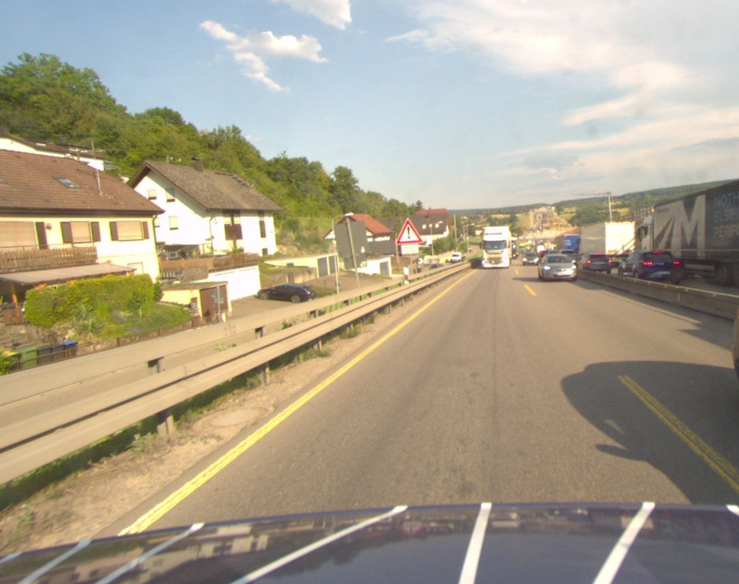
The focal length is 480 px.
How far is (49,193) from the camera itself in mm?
32120

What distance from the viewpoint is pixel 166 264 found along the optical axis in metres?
42.6

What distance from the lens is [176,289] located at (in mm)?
34038

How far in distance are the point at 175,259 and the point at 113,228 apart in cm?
1186

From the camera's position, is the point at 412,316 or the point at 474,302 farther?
the point at 474,302

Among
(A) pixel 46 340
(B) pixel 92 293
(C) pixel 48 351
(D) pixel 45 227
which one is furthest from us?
(D) pixel 45 227

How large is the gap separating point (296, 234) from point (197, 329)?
183ft

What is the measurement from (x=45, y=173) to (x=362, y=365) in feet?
108

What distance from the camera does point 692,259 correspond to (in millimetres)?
18834

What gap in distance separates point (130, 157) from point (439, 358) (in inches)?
3697

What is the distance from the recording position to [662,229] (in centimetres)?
2205

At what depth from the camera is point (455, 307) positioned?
50.4 ft

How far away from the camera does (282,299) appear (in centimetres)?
4437

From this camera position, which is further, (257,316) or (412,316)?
(257,316)

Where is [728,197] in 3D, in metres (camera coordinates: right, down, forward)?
(13.45, -3.48, 15.19)

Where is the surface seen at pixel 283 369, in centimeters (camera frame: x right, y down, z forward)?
(-116, 117, 799)

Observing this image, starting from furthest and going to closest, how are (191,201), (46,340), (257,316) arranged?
(191,201), (257,316), (46,340)

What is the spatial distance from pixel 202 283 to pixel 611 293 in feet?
93.3

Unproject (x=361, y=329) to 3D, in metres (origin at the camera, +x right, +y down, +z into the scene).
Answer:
(-0.01, 0.94, 12.58)

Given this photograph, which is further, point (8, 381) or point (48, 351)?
point (48, 351)

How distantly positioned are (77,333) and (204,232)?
2718cm

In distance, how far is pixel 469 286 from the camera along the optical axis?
24.2 metres

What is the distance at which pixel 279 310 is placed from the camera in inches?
1548
